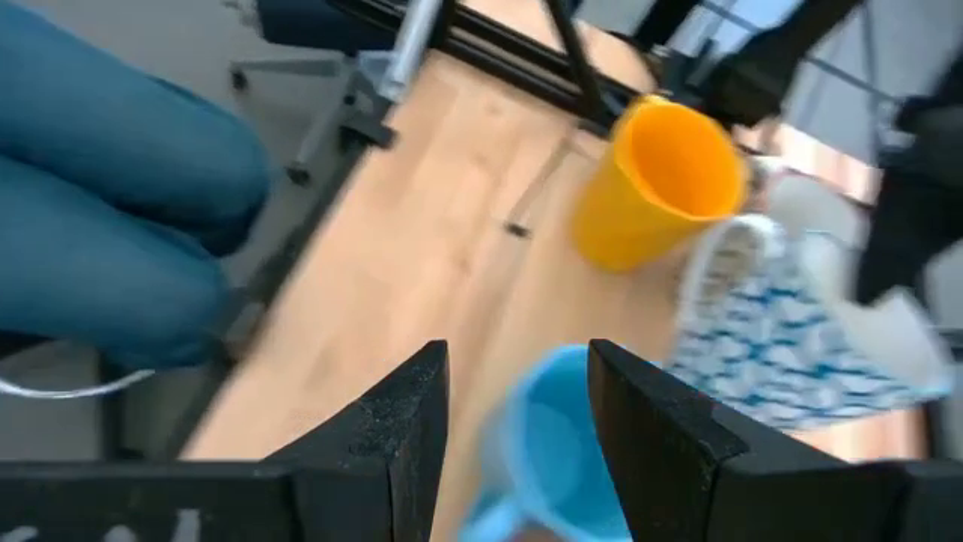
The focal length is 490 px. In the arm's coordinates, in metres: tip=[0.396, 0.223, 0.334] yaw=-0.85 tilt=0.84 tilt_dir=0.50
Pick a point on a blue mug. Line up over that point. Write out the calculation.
Blue mug: at (557, 443)
Where the gripper would land: (391, 472)
Offset right in the image ≈ 0.087 m
Offset up in the image ≈ 0.008 m
Image right, in the arm's axes = (cos(yaw), sin(yaw)) = (cos(-0.85), sin(-0.85)) = (0.660, -0.751)
Image up, in the arm's axes = (-sin(yaw), cos(yaw)) = (0.751, 0.660)
Move = offset right × image right + offset up × image up = 0.087 × (0.660, -0.751) + 0.008 × (0.751, 0.660) = (0.063, -0.060) m
Target = tip + move = (0.396, 0.223) + (0.063, -0.060) = (0.459, 0.163) m
Length of the move = √(0.063² + (-0.060)²) = 0.087 m
Lined up already (within 0.02 m)? 0.087 ≥ 0.02, so no
